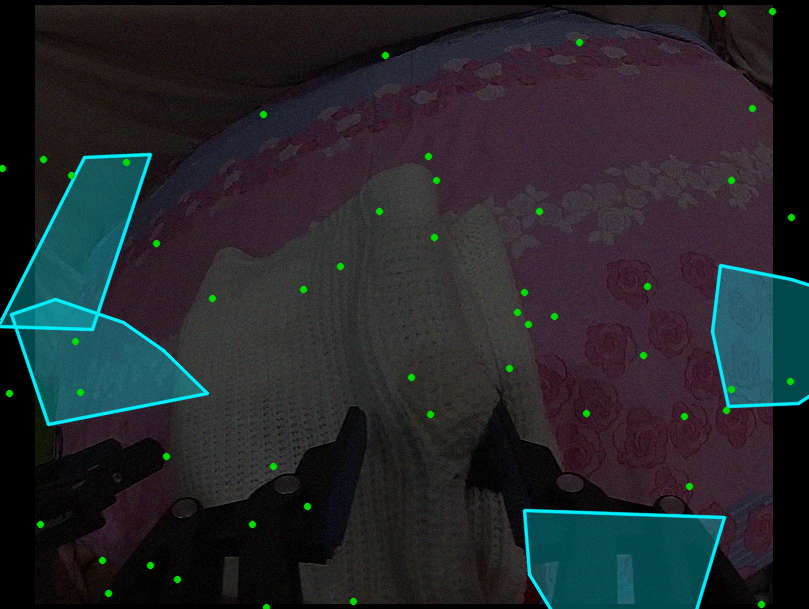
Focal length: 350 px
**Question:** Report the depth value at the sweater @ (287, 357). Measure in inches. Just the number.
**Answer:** 7.2

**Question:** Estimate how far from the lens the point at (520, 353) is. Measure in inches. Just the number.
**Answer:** 6.9

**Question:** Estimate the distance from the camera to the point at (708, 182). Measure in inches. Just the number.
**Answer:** 8.2

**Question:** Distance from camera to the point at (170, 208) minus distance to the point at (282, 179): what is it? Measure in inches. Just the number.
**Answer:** 5.0

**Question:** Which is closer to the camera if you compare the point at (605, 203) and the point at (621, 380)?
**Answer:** point at (621, 380)

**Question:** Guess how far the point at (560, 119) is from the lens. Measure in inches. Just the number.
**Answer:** 11.6

